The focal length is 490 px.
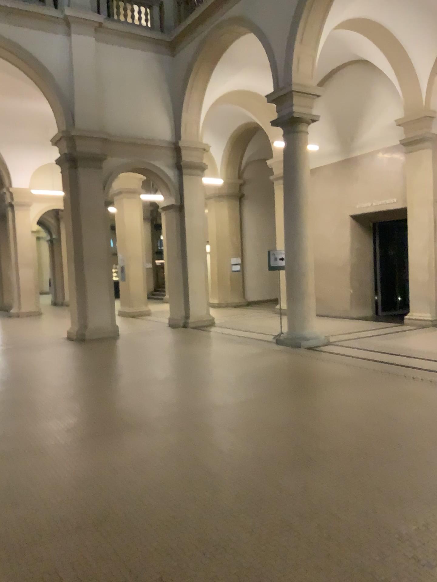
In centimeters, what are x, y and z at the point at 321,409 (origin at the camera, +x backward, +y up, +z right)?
(-494, -127, 105)

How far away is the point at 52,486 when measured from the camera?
3.52m

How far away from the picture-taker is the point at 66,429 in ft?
15.4

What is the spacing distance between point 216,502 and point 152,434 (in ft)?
4.69

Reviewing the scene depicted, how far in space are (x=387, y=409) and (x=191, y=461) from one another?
84.6 inches

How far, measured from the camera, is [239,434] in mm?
4395

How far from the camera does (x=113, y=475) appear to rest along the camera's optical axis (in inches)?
144

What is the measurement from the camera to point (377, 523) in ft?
9.47

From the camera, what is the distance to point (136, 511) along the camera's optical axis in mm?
3119

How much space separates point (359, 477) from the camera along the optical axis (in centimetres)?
348

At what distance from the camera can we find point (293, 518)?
297 cm

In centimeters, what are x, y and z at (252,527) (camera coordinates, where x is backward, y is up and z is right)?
(-289, -144, 21)

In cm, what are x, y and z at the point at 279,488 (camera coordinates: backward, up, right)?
(-335, -141, 43)

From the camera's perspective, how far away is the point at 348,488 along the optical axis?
3.32m
